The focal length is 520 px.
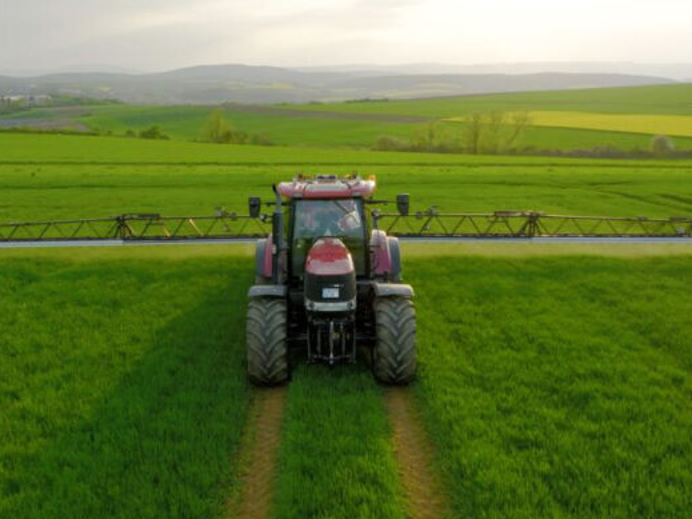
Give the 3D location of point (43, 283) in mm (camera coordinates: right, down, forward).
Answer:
(-7223, 570, 11813)

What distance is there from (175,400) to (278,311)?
76.3 inches

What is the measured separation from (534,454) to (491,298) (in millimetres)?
5760

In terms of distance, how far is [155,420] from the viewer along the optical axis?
6618 millimetres

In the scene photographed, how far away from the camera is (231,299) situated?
446 inches

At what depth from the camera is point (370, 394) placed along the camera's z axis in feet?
24.6

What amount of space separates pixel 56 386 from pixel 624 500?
749 cm

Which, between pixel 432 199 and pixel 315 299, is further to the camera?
pixel 432 199

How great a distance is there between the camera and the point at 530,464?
6003mm

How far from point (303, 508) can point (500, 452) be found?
8.13 feet

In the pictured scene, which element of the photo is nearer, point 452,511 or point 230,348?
point 452,511

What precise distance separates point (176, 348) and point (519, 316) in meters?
6.62

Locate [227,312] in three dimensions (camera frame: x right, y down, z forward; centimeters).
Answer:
(-247, 111, 1054)

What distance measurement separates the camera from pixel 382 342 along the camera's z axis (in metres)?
7.72

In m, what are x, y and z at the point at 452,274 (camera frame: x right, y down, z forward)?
(2.62, 0.38, 13.23)

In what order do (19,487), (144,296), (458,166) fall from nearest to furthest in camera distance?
(19,487), (144,296), (458,166)

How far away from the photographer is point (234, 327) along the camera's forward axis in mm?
9844

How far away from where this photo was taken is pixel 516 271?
13431 millimetres

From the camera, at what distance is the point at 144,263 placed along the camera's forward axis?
13.3m

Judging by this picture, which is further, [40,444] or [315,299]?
[315,299]

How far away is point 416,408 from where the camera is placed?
24.2ft

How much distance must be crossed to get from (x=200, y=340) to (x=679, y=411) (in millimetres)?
7345

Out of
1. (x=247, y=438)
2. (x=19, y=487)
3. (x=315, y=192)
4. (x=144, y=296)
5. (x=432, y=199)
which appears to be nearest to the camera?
(x=19, y=487)
